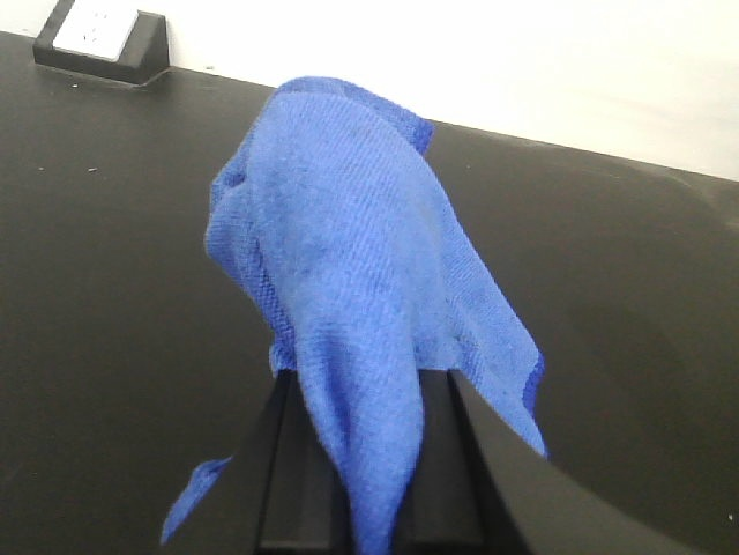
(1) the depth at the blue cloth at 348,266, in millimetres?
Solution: Roughly 101 mm.
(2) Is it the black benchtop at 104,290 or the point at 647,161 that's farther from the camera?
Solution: The point at 647,161 is farther.
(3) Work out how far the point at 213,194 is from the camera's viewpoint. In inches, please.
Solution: The depth is 6.0 in.
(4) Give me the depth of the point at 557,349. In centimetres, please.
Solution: Close to 46.3 cm.
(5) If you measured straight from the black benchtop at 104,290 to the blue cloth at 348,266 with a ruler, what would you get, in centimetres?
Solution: About 38.4 cm, straight-line.
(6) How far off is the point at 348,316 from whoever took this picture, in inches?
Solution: About 3.7 in from the camera.
